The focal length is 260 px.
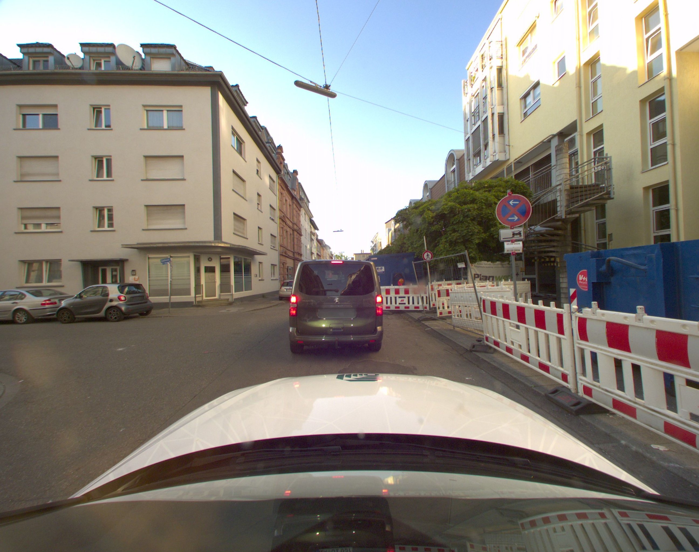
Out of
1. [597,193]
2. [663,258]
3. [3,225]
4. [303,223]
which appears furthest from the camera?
[303,223]

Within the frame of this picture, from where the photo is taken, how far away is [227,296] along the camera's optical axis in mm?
15927

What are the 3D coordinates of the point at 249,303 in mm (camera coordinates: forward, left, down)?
(16556, 6653, 1804)

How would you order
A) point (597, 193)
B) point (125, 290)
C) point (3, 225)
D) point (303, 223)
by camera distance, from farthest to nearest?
1. point (303, 223)
2. point (3, 225)
3. point (125, 290)
4. point (597, 193)

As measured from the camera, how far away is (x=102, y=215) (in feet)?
50.6

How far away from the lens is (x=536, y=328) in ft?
11.5

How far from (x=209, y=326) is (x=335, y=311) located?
5.73 meters

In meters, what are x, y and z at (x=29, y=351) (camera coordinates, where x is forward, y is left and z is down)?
(6.26, 7.78, 1.81)

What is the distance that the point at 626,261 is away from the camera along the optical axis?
3.59 meters

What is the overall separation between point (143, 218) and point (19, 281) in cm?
723

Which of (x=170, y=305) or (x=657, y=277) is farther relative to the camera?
(x=170, y=305)

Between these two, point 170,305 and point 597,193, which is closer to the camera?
point 597,193

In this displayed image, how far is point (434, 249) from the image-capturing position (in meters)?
11.1

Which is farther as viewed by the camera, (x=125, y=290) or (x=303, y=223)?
(x=303, y=223)

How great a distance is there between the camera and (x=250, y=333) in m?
7.40

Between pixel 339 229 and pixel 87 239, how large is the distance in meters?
23.0

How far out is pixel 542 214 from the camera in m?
12.0

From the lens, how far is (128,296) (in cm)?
1082

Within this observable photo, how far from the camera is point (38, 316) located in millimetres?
10719

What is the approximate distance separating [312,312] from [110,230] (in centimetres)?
1606

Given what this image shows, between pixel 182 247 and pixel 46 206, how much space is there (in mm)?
7454

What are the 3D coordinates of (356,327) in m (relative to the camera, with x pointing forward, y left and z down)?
(4.88, -0.04, 0.97)

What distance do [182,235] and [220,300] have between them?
4.08 metres
